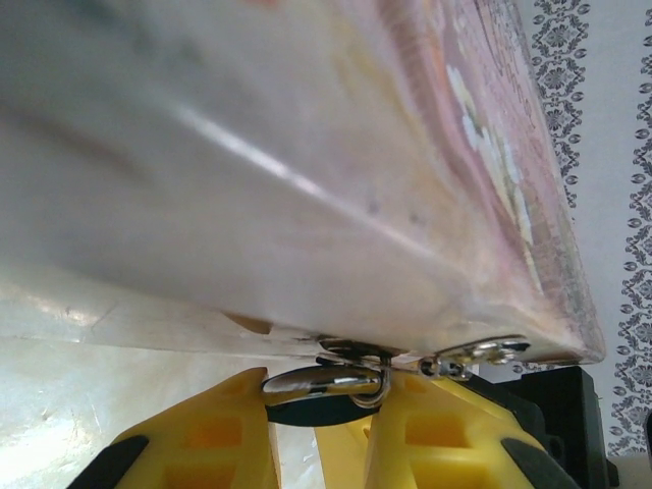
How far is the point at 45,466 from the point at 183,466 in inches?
4.34

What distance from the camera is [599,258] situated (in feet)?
1.86

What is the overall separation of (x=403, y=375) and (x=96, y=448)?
12.3cm

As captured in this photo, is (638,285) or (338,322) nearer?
(338,322)

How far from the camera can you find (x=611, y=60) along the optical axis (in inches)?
21.53

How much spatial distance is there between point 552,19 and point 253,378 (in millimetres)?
712

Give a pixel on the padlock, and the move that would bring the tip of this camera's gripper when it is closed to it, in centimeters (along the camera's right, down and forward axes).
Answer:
(318, 385), offset (-0.1, -0.8, -1.7)

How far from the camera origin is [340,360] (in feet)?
0.27

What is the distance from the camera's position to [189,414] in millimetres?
70

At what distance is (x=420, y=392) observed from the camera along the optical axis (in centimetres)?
7.7

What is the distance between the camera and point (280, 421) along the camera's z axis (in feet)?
0.24

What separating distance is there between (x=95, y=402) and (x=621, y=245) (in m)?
0.65

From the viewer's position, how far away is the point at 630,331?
55.2cm

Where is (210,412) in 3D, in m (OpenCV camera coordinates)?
(-0.019, 0.029, 0.071)

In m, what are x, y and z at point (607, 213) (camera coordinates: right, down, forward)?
(0.407, -0.049, 0.559)

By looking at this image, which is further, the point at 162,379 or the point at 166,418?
the point at 162,379

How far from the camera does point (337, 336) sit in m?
0.07

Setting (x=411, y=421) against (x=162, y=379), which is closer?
(x=411, y=421)
